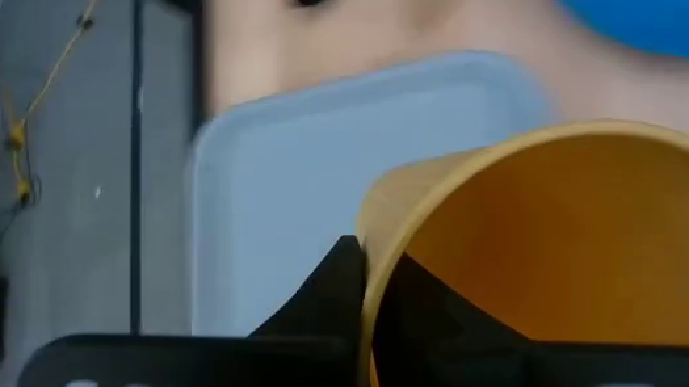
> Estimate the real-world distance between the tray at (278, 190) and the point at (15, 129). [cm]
244.4 cm
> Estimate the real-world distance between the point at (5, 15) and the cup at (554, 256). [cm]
319.7 cm
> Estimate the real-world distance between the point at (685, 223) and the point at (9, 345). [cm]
274.1 cm
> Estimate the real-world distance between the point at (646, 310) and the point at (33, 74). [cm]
275.6 cm
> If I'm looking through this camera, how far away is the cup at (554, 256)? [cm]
14.5 cm
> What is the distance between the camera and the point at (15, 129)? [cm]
215.6 cm
